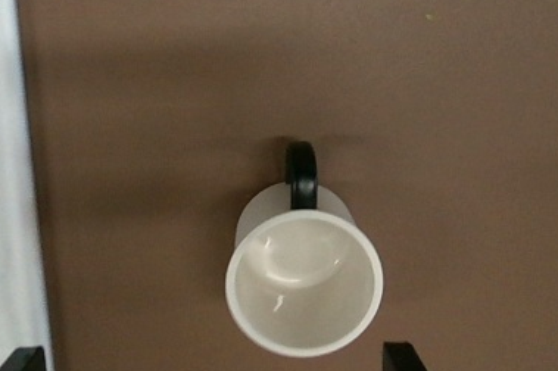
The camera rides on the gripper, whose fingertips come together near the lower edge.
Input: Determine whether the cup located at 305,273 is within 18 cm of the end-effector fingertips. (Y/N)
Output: N.
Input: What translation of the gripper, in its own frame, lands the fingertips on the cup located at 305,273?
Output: Right 5.2 cm; down 6.3 cm; forward 25.0 cm.
